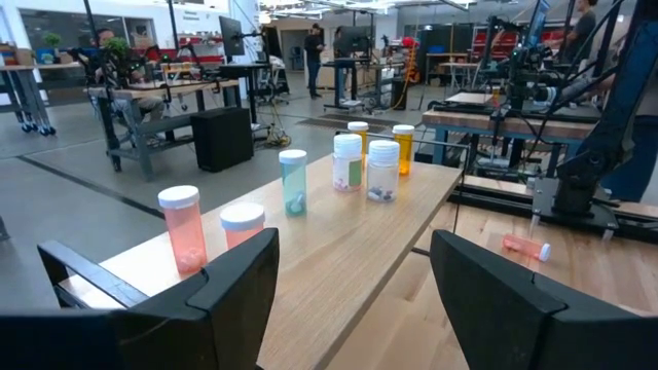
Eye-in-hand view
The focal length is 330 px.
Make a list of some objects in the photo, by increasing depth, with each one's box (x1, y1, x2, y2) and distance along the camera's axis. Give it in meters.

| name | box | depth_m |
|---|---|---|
| clear pill bottle | [279, 149, 307, 216] | 0.317 |
| clear pill bottle | [367, 141, 400, 202] | 0.356 |
| clear pill bottle | [332, 134, 363, 191] | 0.377 |
| clear pill bottle | [393, 124, 414, 176] | 0.421 |
| clear pill bottle | [348, 121, 369, 165] | 0.441 |
| pink pill bottle | [503, 233, 550, 262] | 0.503 |
| green potted plant | [103, 37, 130, 60] | 3.172 |
| black box | [190, 107, 254, 173] | 3.304 |
| black computer monitor | [219, 16, 245, 58] | 3.607 |
| green potted plant | [42, 33, 62, 64] | 4.306 |
| black computer monitor | [337, 26, 372, 53] | 5.091 |

